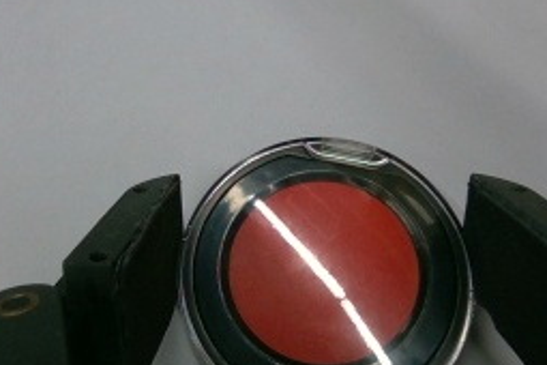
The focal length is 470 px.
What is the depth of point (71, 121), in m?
0.120
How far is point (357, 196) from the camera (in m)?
0.090
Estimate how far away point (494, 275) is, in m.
0.079
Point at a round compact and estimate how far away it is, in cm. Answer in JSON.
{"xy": [327, 280], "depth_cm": 8.3}
